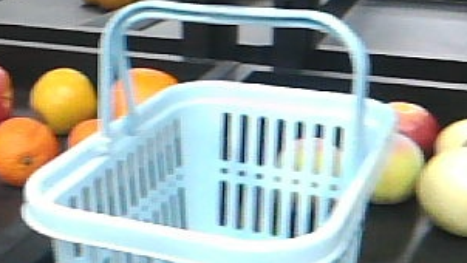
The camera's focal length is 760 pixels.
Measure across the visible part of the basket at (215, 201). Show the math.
Real size: about 21.2 cm
Opposite edges: (25, 189), (366, 212)
Apparent size = sqrt((366 - 25)^2 + (212 - 189)^2) = 342 px
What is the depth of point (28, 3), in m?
1.744
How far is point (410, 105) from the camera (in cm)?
86.9
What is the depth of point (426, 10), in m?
1.592
